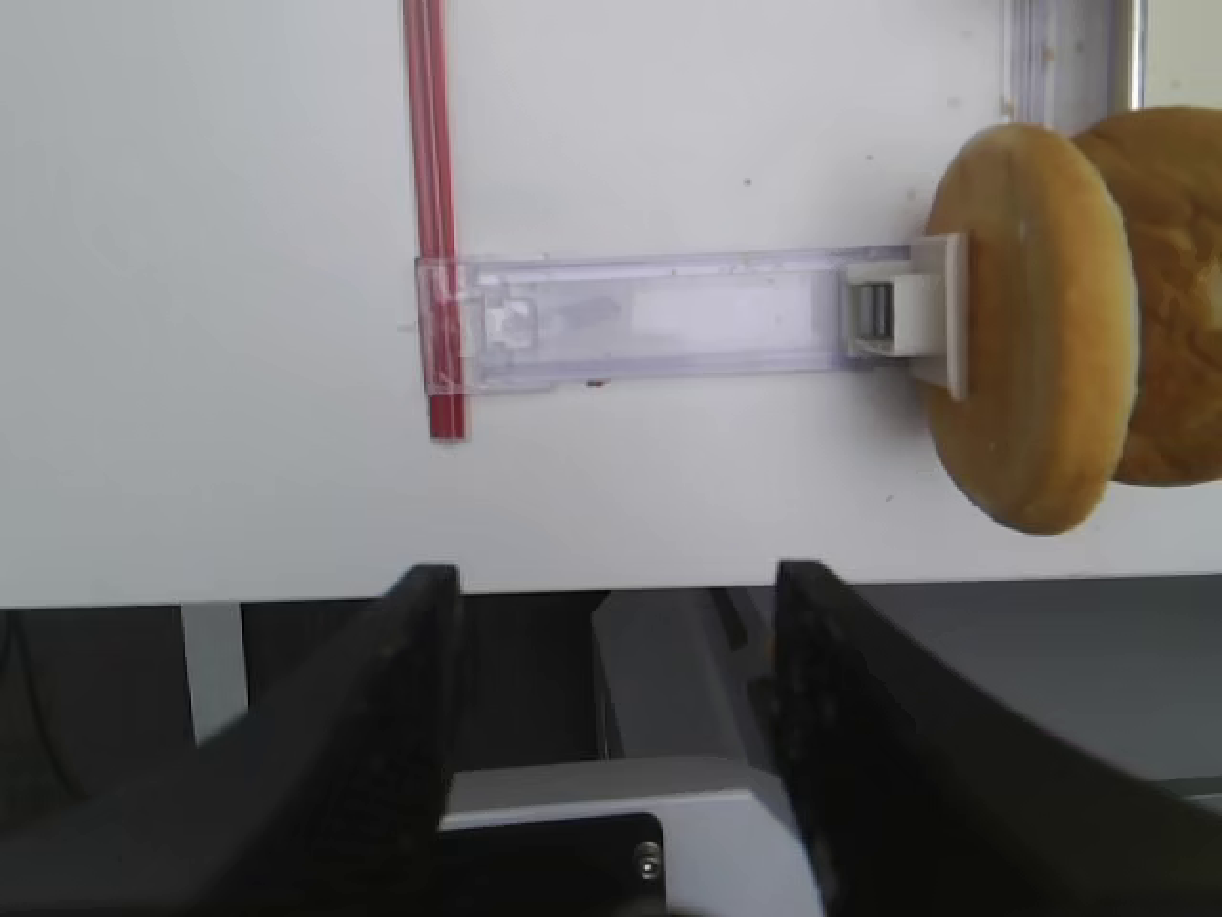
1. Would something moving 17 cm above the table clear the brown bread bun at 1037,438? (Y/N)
Y
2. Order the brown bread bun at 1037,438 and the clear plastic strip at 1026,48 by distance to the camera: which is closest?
the brown bread bun
